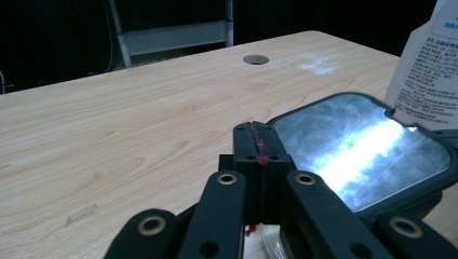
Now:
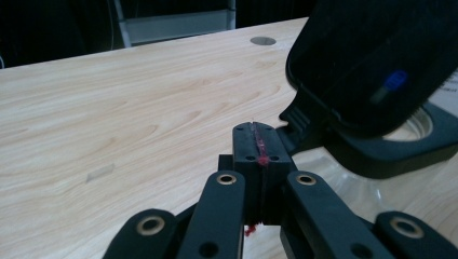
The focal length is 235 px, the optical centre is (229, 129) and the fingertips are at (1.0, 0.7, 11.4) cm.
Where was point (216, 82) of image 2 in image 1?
[206, 107]
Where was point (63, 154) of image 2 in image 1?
[44, 194]
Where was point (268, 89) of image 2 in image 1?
[259, 113]
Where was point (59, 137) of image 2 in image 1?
[42, 174]
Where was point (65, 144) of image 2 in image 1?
[47, 181]
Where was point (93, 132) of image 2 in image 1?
[77, 167]
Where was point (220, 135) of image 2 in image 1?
[207, 168]
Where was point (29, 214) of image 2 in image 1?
out of view
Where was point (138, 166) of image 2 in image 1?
[121, 206]
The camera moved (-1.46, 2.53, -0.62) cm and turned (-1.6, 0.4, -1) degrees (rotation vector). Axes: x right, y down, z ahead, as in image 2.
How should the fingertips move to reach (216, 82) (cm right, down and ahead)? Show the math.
In image 1: (206, 107)
Lens distortion: small
With the camera's turn undone = (206, 107) rotated by (1.6, -0.4, 1) degrees = (205, 100)
Shift in y = 100 − 82 = 18 px
Pixels from centre = 100 − 129 = -29 px
Depth = (focal length × move down − pixels from centre × move ahead) ÷ shift = (235 × 2.53 − (-29) × (-0.62)) ÷ 18 = (594.55 − 17.98) ÷ 18 = 576.57 ÷ 18 = 32.0 cm
Right of the camera = (x − centre x) × depth ÷ focal length = (216 − 229) × 32.0 ÷ 235 = -1.8 cm
Down from the camera = (y − centre y) × depth ÷ focal length = (82 − 129) × 32.0 ÷ 235 = -6.4 cm
Offset = (right, down, depth) − fingertips = (-1.8, -6.4, 32.0) − (1.0, 0.7, 11.4) = (-2.8, -7.1, 20.6) cm
Would the fingertips close on that exact spot? no
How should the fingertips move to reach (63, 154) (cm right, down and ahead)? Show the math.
In image 1: (44, 194)
Lens distortion: small
With the camera's turn undone = (44, 194) rotated by (1.6, -0.4, 1) degrees = (42, 184)
Shift in y = 184 − 154 = 30 px
Pixels from centre = 184 − 129 = 55 px
Depth = (focal length × move down − pixels from centre × move ahead) ÷ shift = (235 × 2.53 − 55 × (-0.62)) ÷ 30 = (594.55 − (-34.1)) ÷ 30 = 628.65 ÷ 30 = 21.0 cm
Right of the camera ≈ -15.0 cm
Down from the camera ≈ 2.3 cm
Offset = (right, down, depth) − fingertips = (-15.0, 2.3, 21.0) − (1.0, 0.7, 11.4) = (-16.0, 1.6, 9.6) cm
Would the fingertips close on that exact spot? no
